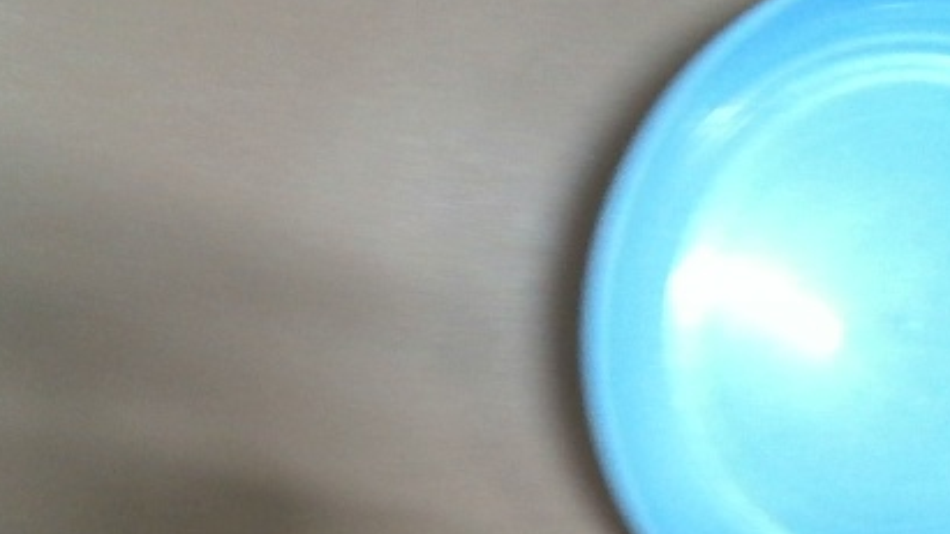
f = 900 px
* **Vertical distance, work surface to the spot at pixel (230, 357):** 0.000 metres.
